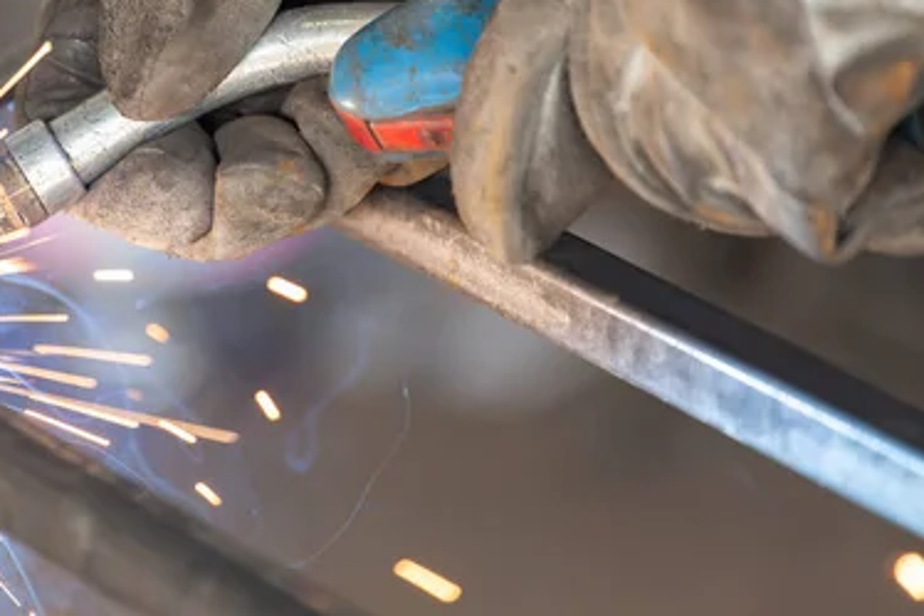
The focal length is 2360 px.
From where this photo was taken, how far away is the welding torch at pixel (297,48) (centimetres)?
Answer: ~64.2 centimetres
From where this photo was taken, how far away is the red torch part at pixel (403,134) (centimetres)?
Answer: ~59.7 centimetres
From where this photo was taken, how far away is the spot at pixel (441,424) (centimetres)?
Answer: ~92.0 centimetres
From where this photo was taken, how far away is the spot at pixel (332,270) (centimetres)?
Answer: ~95.3 centimetres
